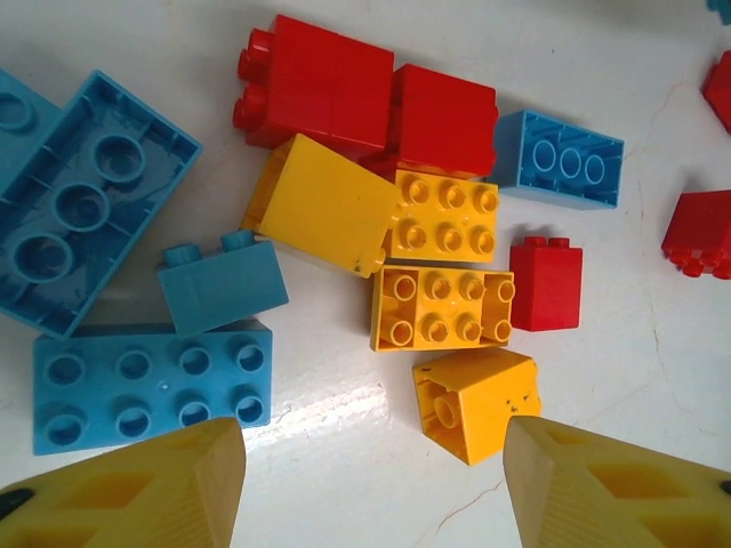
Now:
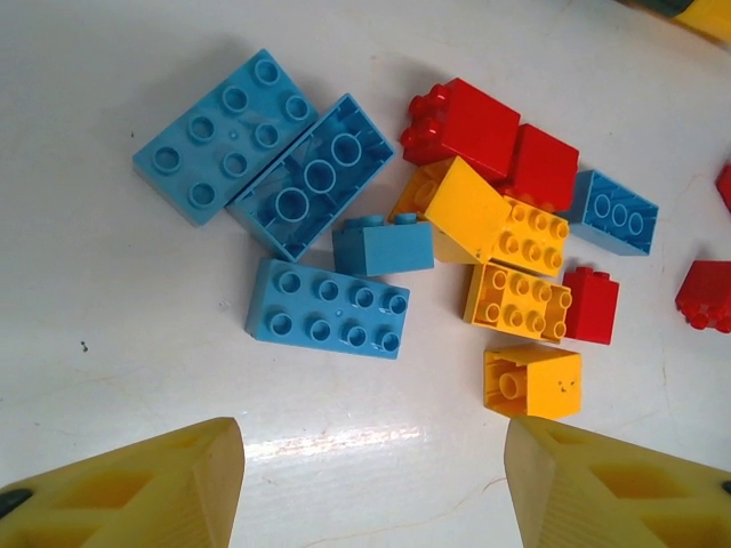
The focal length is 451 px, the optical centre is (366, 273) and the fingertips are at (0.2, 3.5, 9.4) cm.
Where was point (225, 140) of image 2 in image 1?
out of view
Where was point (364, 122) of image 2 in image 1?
[139, 110]
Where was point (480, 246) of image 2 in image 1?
[358, 255]
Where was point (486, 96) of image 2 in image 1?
[332, 35]
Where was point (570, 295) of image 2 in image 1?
[512, 283]
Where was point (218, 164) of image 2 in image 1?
out of view
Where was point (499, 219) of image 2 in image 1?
[383, 210]
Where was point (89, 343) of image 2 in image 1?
out of view
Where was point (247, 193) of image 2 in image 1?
out of view
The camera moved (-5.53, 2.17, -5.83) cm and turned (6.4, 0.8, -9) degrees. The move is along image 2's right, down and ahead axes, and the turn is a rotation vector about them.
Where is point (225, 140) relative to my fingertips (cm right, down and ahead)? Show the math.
Same point in image 1: out of view, so can't triangulate
Estimated depth ≈ 16.0 cm
Right of the camera = (x - centre x) * depth / focal length = (225 - 366) * 16.0 / 451 = -5.0 cm
Down from the camera = (y - centre y) * depth / focal length = (140 - 273) * 16.0 / 451 = -4.7 cm
From the fingertips = (right, down, depth) - fingertips = (-5.0, -4.7, 16.0) - (0.2, 3.5, 9.4) = (-5.2, -8.2, 6.6) cm
Between the fingers? no
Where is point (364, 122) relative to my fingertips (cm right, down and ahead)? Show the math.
Same point in image 1: (139, 110)
Lens distortion: small
Without the rotation = (139, 110) rotated by (-6.4, -0.8, 9) degrees = (163, 131)
Disparity in x = 163 - 364 = -201 px
Pixels from centre = 163 - 366 = -203 px
Depth = (focal length * move right - pixels from centre * move ahead) / disparity = (451 * (-5.53) - (-203) * (-5.83)) / (-201) = (-2494.03 - 1183.49) / (-201) = -3677.52 / (-201) = 18.3 cm
Right of the camera = (x - centre x) * depth / focal length = (364 - 366) * 18.3 / 451 = -0.1 cm
Down from the camera = (y - centre y) * depth / focal length = (122 - 273) * 18.3 / 451 = -6.1 cm
From the fingertips = (right, down, depth) - fingertips = (-0.1, -6.1, 18.3) - (0.2, 3.5, 9.4) = (-0.3, -9.6, 8.9) cm
Between the fingers? no
